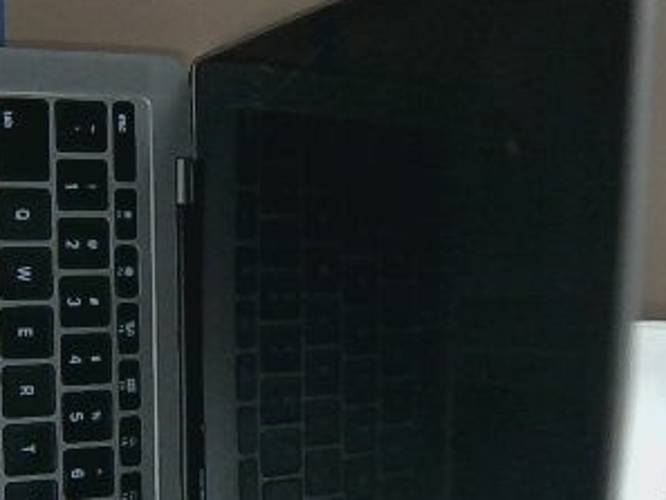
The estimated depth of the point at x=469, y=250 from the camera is twenty centimetres.
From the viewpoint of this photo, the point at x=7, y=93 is thirty-four centimetres away.
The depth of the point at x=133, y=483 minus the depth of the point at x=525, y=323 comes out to sixteen centimetres.
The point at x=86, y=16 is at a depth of thirty-five centimetres.
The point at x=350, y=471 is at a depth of twenty-five centimetres.
